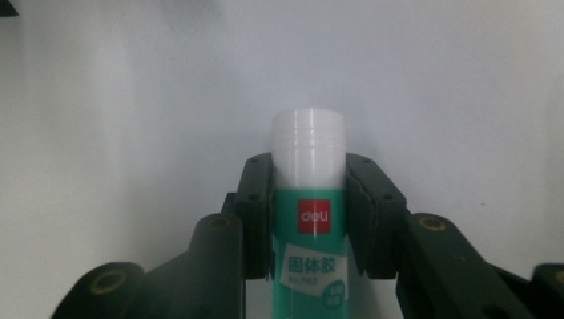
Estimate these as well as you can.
what is distance of the glue stick at (x=307, y=219) to the camera
Give it in centimetres. 7.8
Which one is closer to the lens, the spot at (x=319, y=219) or the spot at (x=75, y=172), in this image? spot at (x=319, y=219)
Work out how far the spot at (x=67, y=146) is from the camera's viewpoint. Give it in centimetres. 13.1
